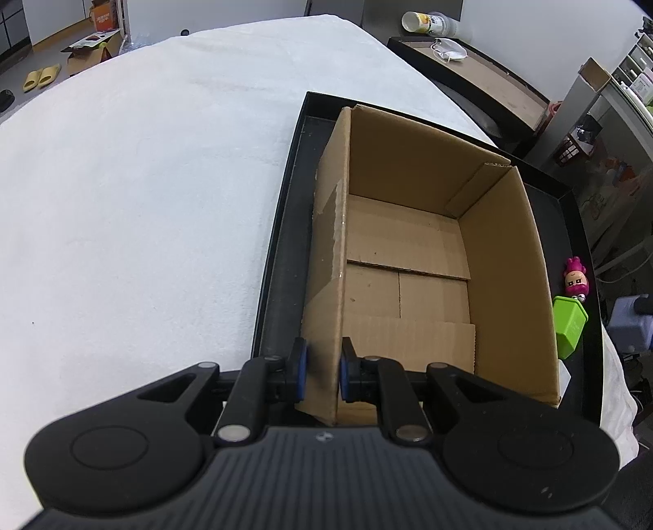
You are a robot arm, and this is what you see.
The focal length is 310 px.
Is the camera closer to point column 106, row 146 than to point column 194, row 285? True or false?
False
Which one is more distant from the lens: point column 305, row 225 or point column 563, row 265? Use a full sentence.
Of the pair point column 305, row 225 and point column 563, row 265, the one farther out is point column 563, row 265.
Quick one: point column 262, row 111 or point column 98, row 237, which is farther out from the camera? Use a full sentence.
In terms of distance to the camera, between point column 98, row 237 and point column 262, row 111 the larger belongs to point column 262, row 111.
